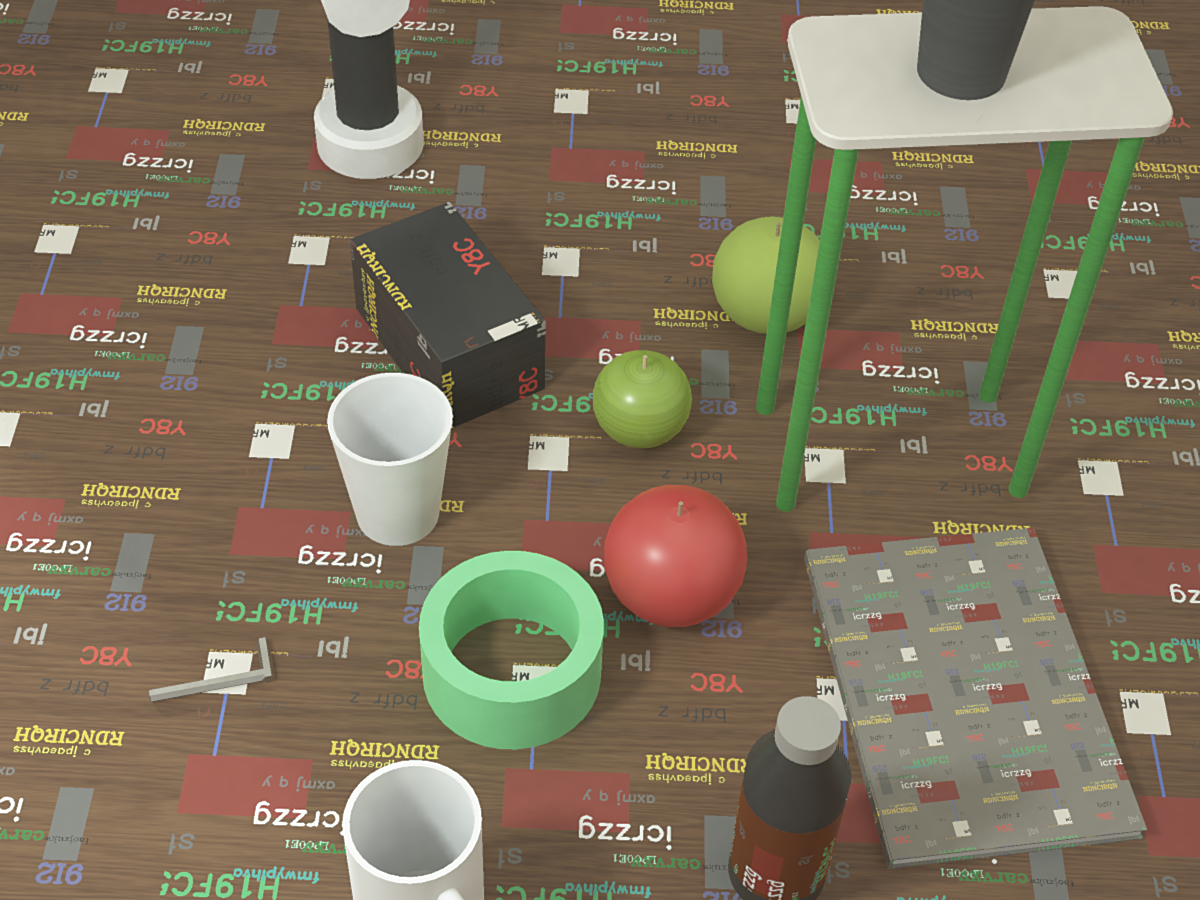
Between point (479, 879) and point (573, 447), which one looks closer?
point (479, 879)

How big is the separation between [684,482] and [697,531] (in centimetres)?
12.3

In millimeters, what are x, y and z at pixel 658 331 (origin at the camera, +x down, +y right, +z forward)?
(-80, 39, 1241)

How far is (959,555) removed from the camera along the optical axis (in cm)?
111.2

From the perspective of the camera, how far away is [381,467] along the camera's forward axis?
3.425 feet

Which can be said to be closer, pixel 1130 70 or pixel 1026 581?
pixel 1130 70

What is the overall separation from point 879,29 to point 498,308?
12.28 inches

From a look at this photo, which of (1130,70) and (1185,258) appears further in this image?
(1185,258)

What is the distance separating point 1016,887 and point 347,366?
53.5 cm

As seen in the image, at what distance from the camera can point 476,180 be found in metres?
1.33

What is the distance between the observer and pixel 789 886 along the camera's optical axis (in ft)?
3.09

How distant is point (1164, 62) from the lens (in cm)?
145.0

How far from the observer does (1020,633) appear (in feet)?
3.53

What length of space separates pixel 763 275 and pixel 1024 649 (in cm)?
29.4

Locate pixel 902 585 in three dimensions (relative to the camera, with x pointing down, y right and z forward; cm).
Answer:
(8.1, 18.0, 109.6)

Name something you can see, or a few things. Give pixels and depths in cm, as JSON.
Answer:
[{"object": "hex key", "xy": [223, 681], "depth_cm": 104.2}]

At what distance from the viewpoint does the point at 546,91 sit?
1.40 meters

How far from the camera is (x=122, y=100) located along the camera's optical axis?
1.38 m
